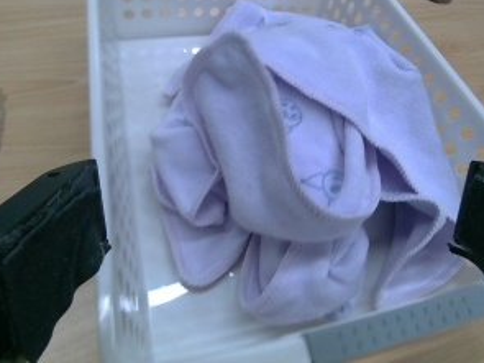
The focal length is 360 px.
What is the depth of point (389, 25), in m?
0.26
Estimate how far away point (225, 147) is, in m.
0.19
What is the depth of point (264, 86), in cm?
18.3
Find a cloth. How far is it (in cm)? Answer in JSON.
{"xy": [283, 135], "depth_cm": 17.0}
